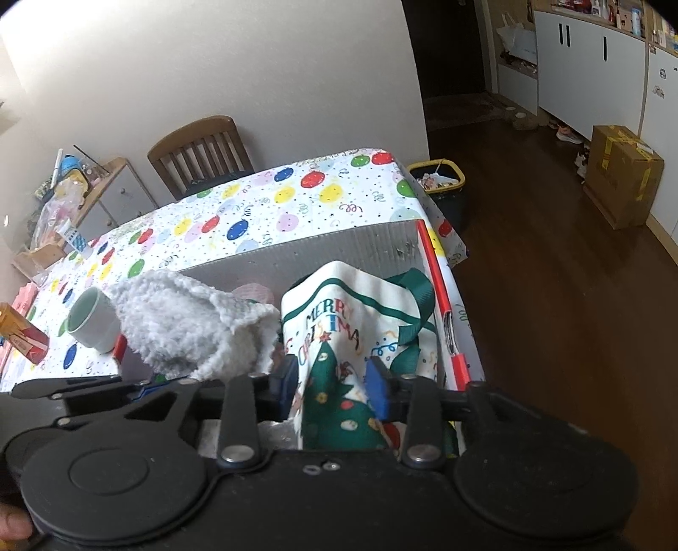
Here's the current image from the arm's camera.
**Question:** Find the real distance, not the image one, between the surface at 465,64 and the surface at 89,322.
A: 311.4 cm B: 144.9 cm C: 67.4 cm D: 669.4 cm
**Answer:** A

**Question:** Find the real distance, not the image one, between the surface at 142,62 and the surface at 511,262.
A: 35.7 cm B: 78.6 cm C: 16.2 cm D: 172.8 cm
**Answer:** D

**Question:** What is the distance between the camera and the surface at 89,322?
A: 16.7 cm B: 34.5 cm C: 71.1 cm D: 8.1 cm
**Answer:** B

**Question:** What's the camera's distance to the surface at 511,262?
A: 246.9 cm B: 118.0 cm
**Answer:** B

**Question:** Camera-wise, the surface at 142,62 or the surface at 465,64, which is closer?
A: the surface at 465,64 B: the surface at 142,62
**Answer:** B

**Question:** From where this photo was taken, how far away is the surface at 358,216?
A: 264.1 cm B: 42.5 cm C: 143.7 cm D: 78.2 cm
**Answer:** B

